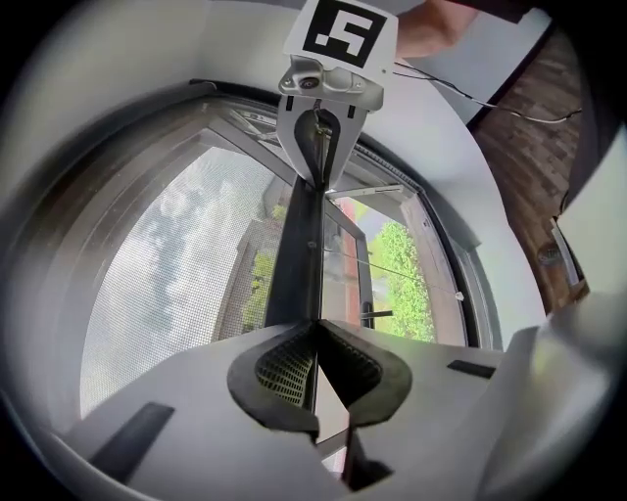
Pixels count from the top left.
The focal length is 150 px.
camera depth of point [259, 133] = 36.1 centimeters
depth order point [305, 275] vs point [371, 179] - farther = Point [371, 179]
farther item, point [449, 207] vs point [406, 169] = Point [449, 207]
point [329, 178] z-depth = 15.9 centimeters
measured distance point [449, 207] to point [259, 133] = 85.9 centimeters
sensor-to-point [234, 130] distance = 33.6 centimeters
